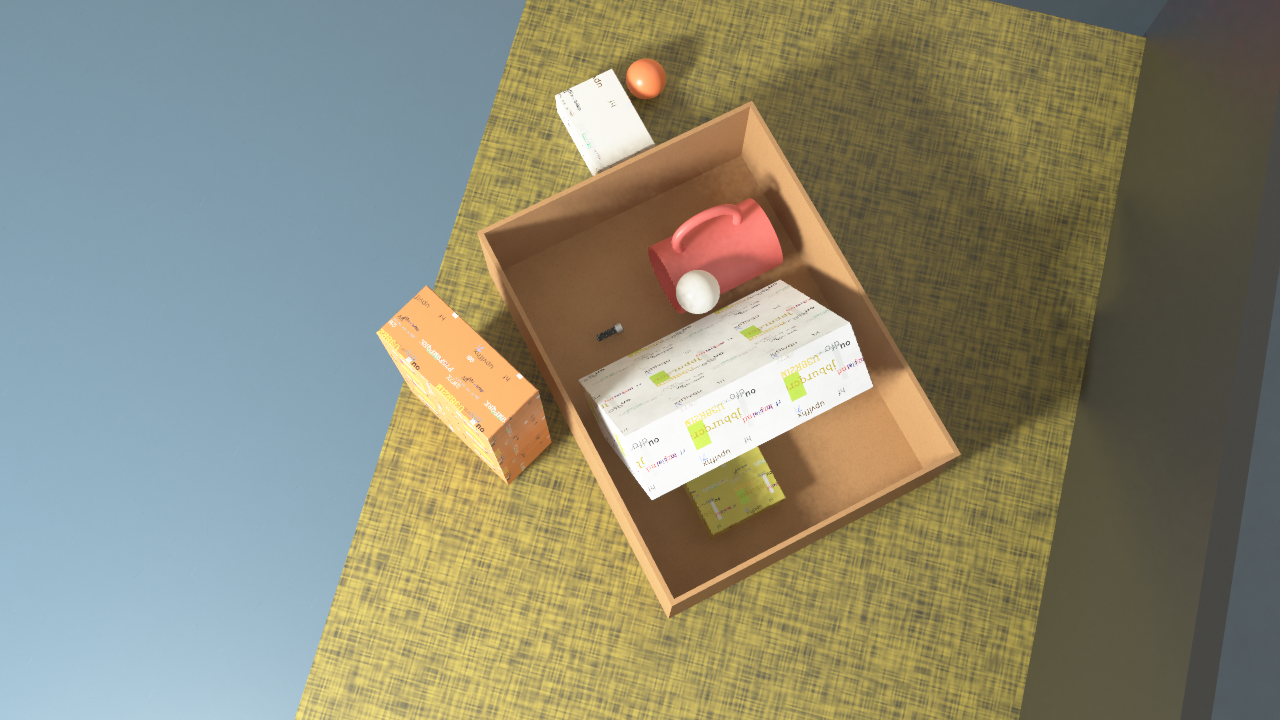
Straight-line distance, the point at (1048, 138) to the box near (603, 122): 0.5 m.
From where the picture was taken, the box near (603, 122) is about 1.5 m away.
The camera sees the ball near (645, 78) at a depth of 1.5 m.
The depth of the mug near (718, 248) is 1.4 m.
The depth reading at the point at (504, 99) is 1.5 m.
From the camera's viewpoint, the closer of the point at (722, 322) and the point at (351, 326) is the point at (722, 322).
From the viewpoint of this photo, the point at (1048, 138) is 1.5 m away.
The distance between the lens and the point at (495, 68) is 2.4 m.
